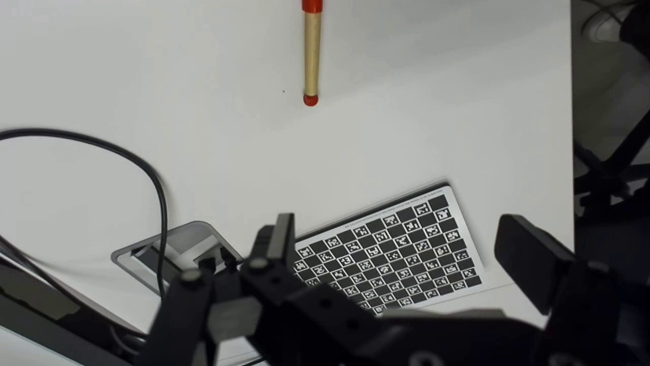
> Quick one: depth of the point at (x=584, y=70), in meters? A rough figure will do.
1.17 m.
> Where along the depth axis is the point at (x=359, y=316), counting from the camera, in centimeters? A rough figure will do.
9 cm.
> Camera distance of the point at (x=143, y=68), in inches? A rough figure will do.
13 in.
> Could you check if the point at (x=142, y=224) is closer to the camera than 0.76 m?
Yes.
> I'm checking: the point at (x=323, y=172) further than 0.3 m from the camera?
Yes.
